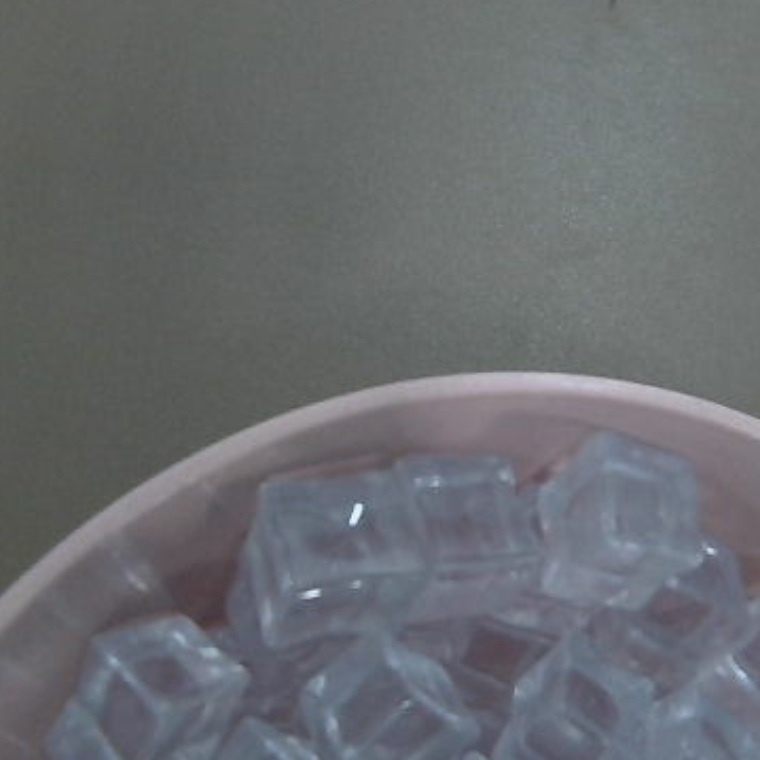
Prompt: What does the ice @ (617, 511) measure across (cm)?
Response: That'd be about 2.6 cm.

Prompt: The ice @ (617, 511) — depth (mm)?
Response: It's roughly 166 mm from the lens.

